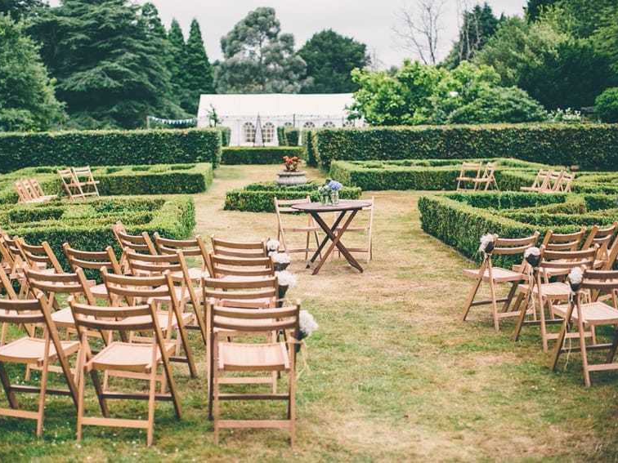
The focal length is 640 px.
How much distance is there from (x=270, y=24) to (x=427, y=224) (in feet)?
170

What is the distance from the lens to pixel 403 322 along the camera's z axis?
6.69 metres

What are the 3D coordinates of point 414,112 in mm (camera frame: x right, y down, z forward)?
(4844, -5464, 29493)

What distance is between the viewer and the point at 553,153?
2250 cm

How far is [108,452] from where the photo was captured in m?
3.96

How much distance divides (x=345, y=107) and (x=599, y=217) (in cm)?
2561

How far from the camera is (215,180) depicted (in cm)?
2311

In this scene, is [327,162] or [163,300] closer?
[163,300]

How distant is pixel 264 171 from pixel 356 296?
20681mm

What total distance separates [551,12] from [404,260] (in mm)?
47458

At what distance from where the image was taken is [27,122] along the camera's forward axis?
27504 millimetres

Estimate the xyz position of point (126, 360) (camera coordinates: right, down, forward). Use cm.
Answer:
(-123, 87, 430)

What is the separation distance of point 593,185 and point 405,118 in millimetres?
16106

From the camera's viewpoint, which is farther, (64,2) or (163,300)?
(64,2)

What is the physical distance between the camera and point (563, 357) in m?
5.60

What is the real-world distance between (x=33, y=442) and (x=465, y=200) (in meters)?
9.61

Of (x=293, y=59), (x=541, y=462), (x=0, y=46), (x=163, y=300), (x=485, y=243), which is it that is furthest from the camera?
(x=293, y=59)

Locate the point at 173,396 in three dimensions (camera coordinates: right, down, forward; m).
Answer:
(-0.91, 1.11, 4.32)

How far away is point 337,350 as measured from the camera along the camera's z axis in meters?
5.84

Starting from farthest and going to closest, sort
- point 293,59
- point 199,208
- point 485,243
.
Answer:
point 293,59
point 199,208
point 485,243

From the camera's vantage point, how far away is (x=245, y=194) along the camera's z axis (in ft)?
49.5

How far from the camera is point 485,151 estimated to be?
73.3ft

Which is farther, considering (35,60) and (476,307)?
(35,60)
